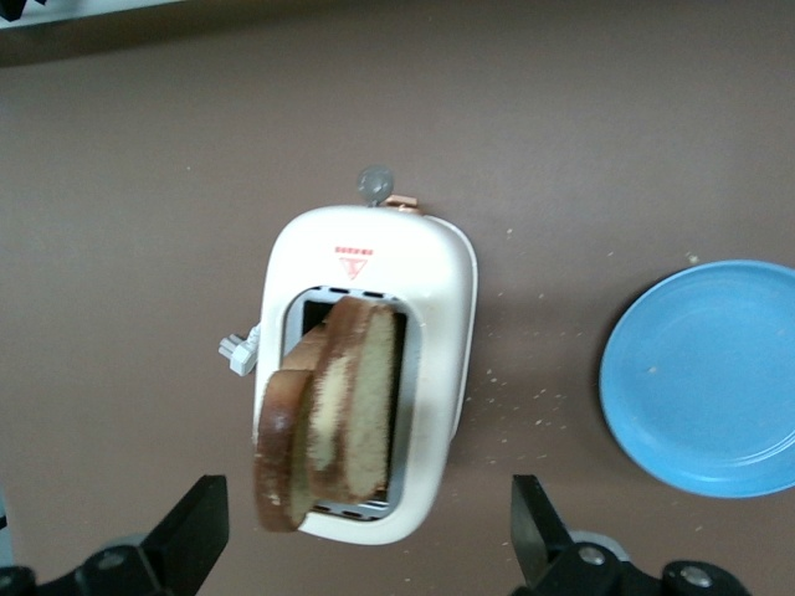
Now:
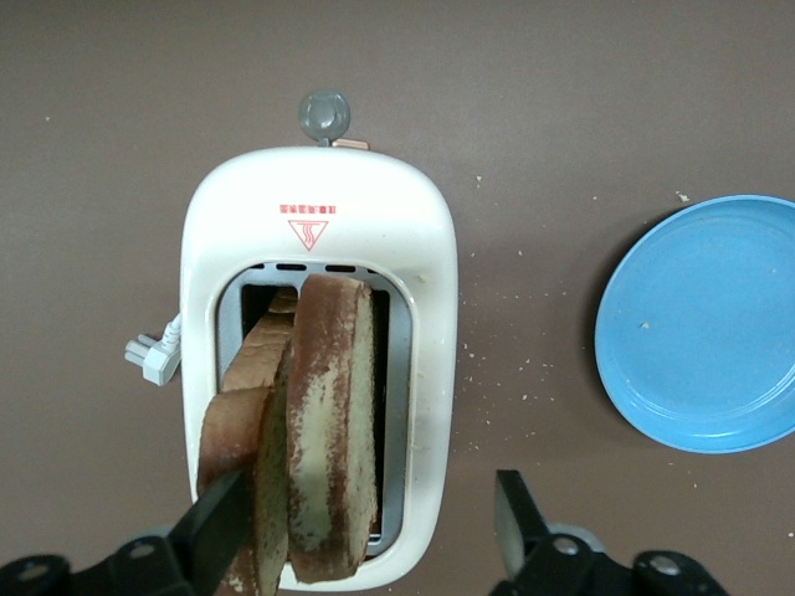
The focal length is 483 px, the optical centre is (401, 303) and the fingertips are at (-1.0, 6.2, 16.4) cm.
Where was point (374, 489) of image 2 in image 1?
[384, 464]
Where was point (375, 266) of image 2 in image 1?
[398, 295]
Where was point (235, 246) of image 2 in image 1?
[302, 273]
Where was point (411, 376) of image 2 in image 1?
[418, 379]
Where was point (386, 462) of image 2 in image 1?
[396, 445]
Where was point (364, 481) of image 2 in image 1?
[373, 449]
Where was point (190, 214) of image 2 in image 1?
[275, 248]
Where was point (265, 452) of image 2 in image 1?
[303, 412]
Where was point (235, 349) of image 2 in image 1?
[294, 344]
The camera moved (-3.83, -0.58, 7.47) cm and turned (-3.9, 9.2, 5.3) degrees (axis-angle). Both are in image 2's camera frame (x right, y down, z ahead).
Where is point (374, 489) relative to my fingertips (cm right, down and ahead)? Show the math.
Match in image 1: (384, 464)
Lens distortion: small
Corrected for the turn = (384, 464) rotated by (3.9, -9.2, -5.3) degrees = (320, 435)
Parallax in x = 320 - 374 = -54 px
Pixels from centre = 320 - 401 = -81 px
Depth = (focal length * move right - pixels from centre * move ahead) / parallax = (483 * (-3.83) - (-81) * 7.47) / (-54) = (-1849.89 - (-605.07)) / (-54) = -1244.82 / (-54) = 23.1 cm
Right of the camera = (x - centre x) * depth / focal length = (374 - 401) * 23.1 / 483 = -1.3 cm
Down from the camera = (y - centre y) * depth / focal length = (489 - 303) * 23.1 / 483 = 8.9 cm
From the fingertips = (right, down, depth) - fingertips = (-1.3, 8.9, 23.1) - (-1.0, 6.2, 16.4) = (-0.3, 2.7, 6.7) cm
Between the fingers? no
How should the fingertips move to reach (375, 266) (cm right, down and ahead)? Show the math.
Match in image 1: (398, 295)
Lens distortion: small
Corrected for the turn = (398, 295) rotated by (3.9, -9.2, -5.3) degrees = (317, 266)
Parallax in x = 317 - 375 = -58 px
Pixels from centre = 317 - 401 = -84 px
Depth = (focal length * move right - pixels from centre * move ahead) / parallax = (483 * (-3.83) - (-84) * 7.47) / (-58) = (-1849.89 - (-627.48)) / (-58) = -1222.41 / (-58) = 21.1 cm
Right of the camera = (x - centre x) * depth / focal length = (375 - 401) * 21.1 / 483 = -1.1 cm
Down from the camera = (y - centre y) * depth / focal length = (266 - 303) * 21.1 / 483 = -1.6 cm
From the fingertips = (right, down, depth) - fingertips = (-1.1, -1.6, 21.1) - (-1.0, 6.2, 16.4) = (-0.1, -7.8, 4.7) cm
Between the fingers? no
